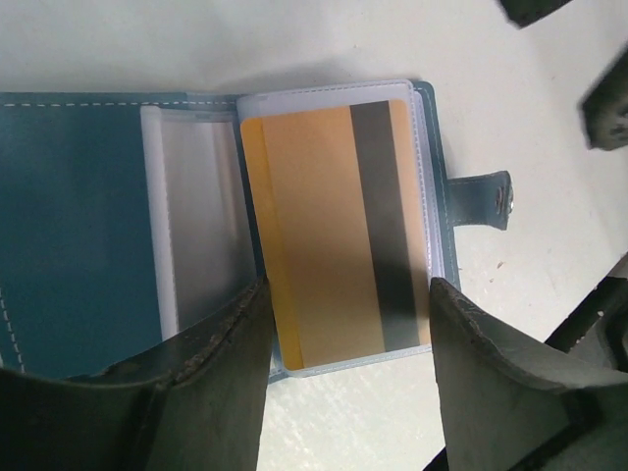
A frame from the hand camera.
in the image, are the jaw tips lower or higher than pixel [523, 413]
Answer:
In the image, the jaw tips appear higher than pixel [523, 413].
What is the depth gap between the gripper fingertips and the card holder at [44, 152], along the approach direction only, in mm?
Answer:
About 9 millimeters.
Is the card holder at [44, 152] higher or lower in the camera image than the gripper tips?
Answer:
In the camera image, the card holder at [44, 152] appears higher than the gripper tips.
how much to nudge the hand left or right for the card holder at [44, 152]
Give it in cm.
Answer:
My estimate is 8.4 centimeters to the left.
